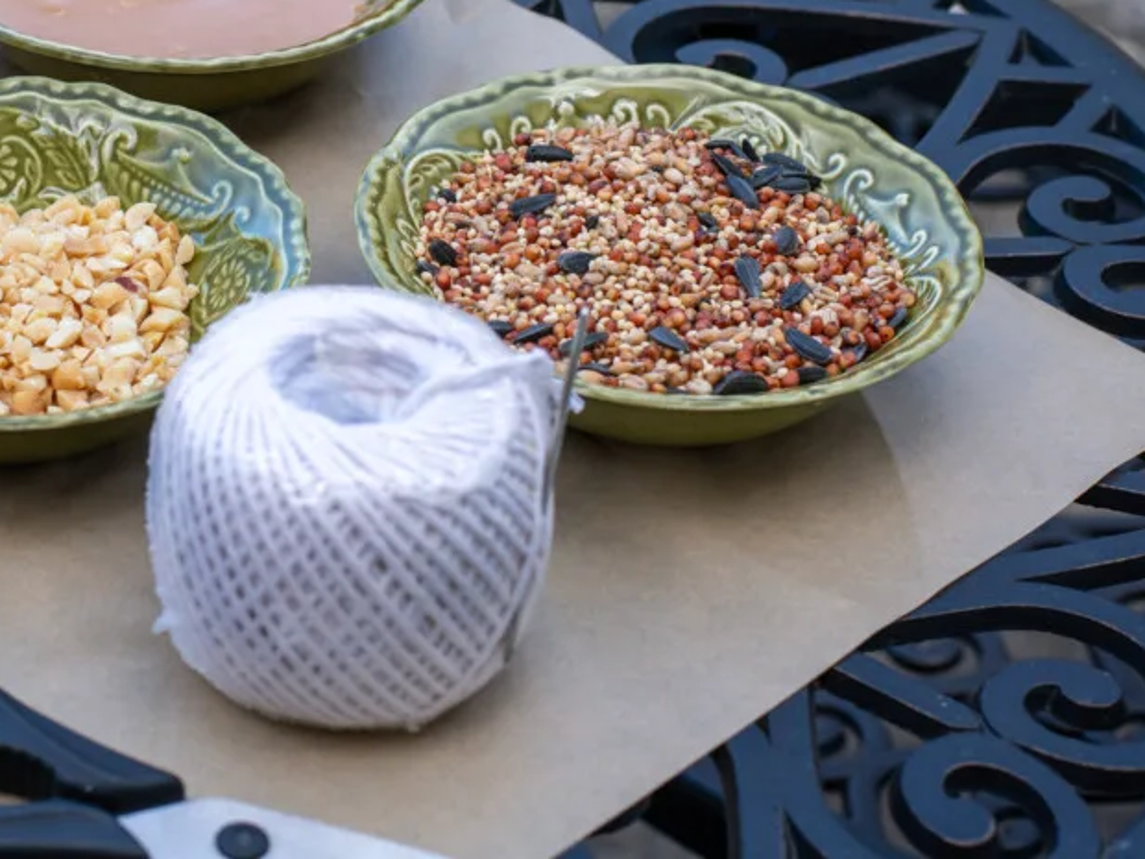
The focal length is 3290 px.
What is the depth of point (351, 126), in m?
0.874
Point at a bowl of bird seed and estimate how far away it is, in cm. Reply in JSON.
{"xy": [674, 241], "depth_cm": 79.5}
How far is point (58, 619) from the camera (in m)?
0.725
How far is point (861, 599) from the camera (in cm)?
73.5
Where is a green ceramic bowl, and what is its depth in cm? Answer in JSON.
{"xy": [12, 163], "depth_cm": 83.1}
